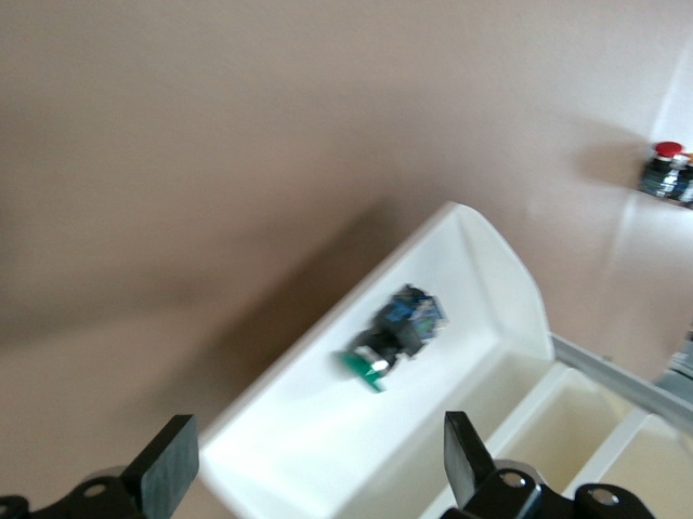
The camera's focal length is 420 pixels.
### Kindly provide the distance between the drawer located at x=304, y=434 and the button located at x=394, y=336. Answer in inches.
4.0 in.

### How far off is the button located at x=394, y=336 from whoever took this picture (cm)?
32.0 cm.

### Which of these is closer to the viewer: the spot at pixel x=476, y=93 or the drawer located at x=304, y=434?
The drawer located at x=304, y=434.

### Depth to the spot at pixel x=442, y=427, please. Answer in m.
0.403 m.

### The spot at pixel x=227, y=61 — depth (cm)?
26.9 cm.

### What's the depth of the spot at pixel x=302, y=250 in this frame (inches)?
14.1 in.

